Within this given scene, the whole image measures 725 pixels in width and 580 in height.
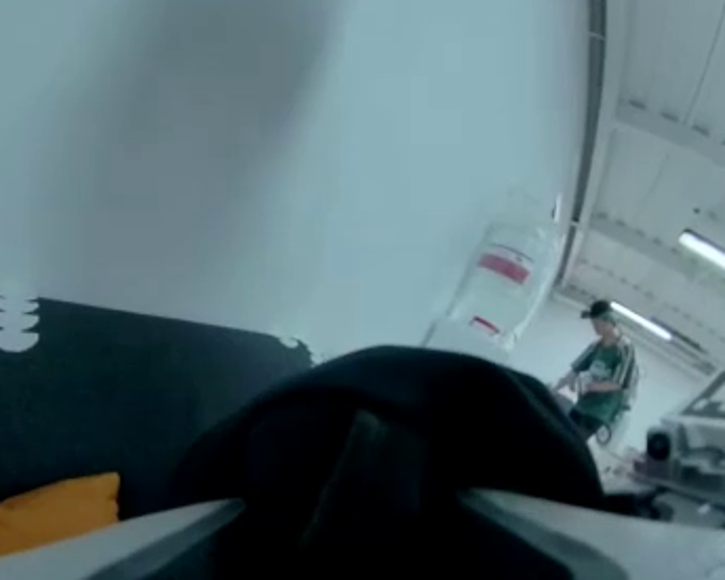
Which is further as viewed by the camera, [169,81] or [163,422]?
[163,422]

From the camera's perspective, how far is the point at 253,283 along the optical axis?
1.837ft

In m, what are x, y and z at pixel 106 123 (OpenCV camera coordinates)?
(-0.289, -0.208, 0.293)

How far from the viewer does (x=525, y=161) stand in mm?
1554

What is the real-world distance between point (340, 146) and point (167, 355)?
480mm

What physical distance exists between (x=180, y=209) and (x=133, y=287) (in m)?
0.128

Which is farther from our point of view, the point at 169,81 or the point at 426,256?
the point at 426,256

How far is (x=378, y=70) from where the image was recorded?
59.2 centimetres

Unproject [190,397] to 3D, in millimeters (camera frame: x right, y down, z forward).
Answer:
(-269, 162, 435)

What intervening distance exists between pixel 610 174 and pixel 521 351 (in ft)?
13.379

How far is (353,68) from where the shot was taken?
1.785 feet

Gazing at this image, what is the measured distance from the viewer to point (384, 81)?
616 mm

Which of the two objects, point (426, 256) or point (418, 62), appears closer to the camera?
point (418, 62)

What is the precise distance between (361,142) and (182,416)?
1.986 feet

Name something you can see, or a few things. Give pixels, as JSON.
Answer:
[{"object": "person", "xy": [608, 365]}]

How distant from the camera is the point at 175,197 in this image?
15.59 inches

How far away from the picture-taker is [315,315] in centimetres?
73.4

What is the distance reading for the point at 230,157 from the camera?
439 millimetres
